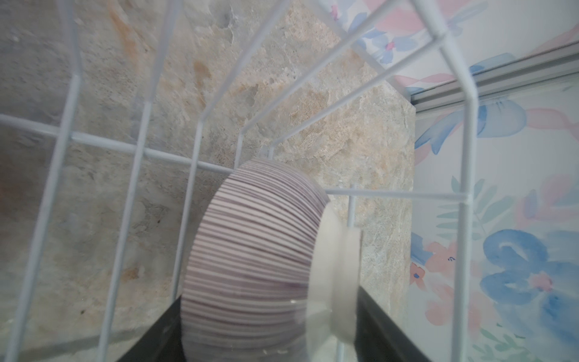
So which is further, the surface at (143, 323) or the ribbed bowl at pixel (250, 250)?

Farther: the surface at (143, 323)

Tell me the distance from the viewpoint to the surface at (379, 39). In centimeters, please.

It's 28.1 centimetres away.

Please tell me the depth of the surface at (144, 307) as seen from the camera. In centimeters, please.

It's about 11.6 centimetres away.

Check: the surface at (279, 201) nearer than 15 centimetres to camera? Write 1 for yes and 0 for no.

1

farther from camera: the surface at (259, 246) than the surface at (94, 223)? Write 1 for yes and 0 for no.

0

